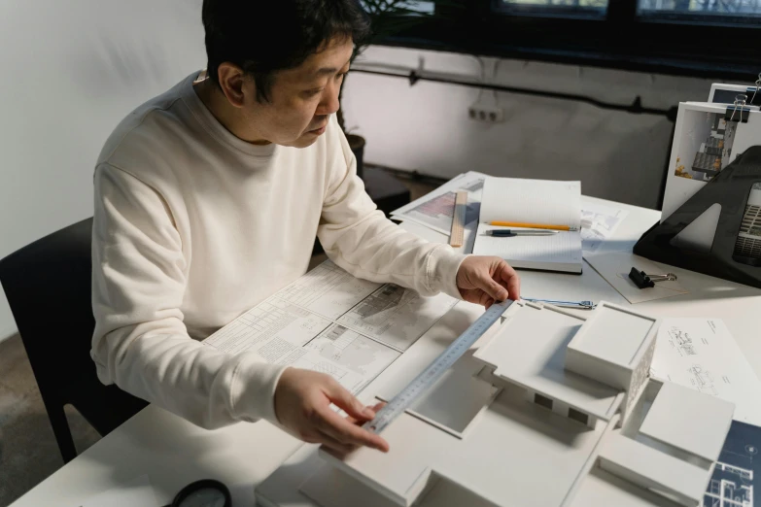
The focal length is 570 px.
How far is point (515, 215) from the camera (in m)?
1.33
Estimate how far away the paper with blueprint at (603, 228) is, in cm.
137.8
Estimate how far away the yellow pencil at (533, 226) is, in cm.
131.7
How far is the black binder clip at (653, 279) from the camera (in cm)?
114.0
